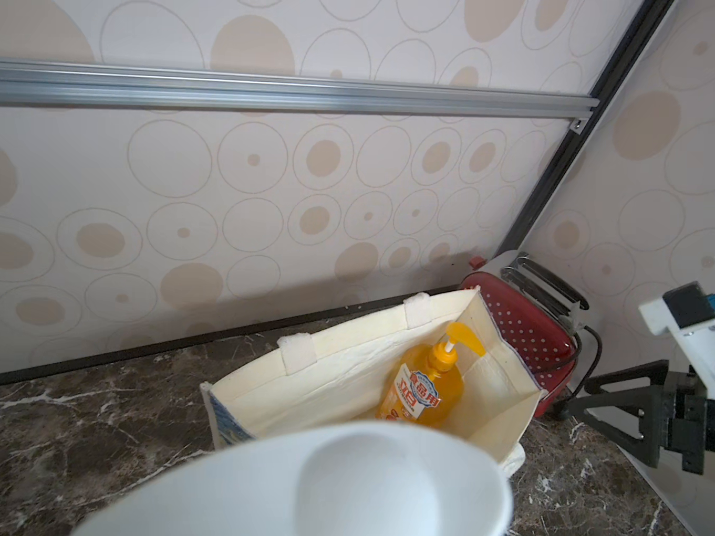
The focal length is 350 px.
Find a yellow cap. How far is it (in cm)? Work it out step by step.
Position in the image: (460, 333)
Edge pixels: (429, 355), (476, 335)
Size in pixels = sqrt((476 - 429)**2 + (355 - 335)**2) = 51 px
True size ~ 6.6 cm
Distance from the camera = focal length * true size / size in pixels = 350 * 6.6 / 51 = 45.3 cm
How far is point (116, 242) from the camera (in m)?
0.53
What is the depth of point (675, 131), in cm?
60.4
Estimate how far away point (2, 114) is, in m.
0.38
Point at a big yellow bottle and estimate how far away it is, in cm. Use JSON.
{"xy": [425, 386], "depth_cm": 47.7}
